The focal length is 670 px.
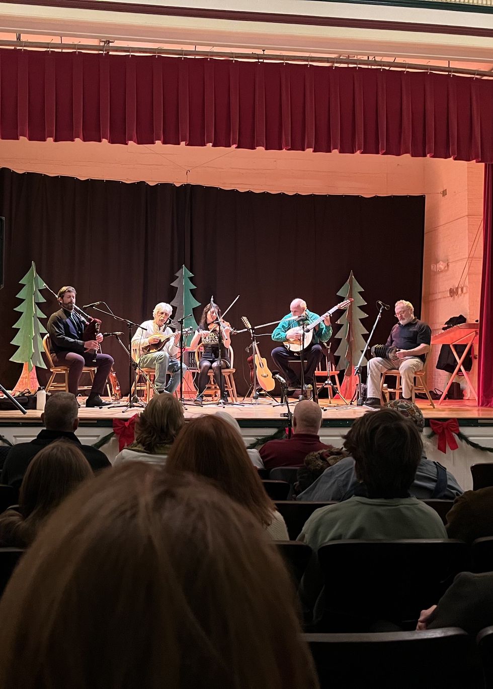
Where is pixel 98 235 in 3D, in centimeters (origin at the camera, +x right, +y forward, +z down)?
(-209, 945, -154)

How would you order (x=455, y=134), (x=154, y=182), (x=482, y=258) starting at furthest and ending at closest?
(x=154, y=182) → (x=482, y=258) → (x=455, y=134)

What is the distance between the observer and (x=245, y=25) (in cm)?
583

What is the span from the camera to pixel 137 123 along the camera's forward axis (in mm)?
6016

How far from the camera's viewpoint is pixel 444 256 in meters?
9.51

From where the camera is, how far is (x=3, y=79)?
5777 millimetres

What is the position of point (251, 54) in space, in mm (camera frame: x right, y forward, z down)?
(49, 6141, -2671)

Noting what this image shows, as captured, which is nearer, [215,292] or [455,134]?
[455,134]

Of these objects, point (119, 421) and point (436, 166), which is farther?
point (436, 166)

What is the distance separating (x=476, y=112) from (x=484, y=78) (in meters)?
0.43

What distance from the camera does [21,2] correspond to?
5.48m

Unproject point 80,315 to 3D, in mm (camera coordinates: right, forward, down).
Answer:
(-1853, 7473, -321)

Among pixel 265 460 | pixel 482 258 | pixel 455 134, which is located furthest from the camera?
pixel 482 258

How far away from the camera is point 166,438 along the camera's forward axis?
288 cm

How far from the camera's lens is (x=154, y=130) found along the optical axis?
19.8ft

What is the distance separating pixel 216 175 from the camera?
999 centimetres

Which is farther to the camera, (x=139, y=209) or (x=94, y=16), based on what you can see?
(x=139, y=209)

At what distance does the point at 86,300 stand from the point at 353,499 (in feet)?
25.7

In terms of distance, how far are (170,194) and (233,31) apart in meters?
3.96

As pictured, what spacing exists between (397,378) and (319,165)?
4.29m

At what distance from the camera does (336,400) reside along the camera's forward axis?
826 cm

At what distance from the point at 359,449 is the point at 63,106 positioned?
193 inches

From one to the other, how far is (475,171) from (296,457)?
6534 mm
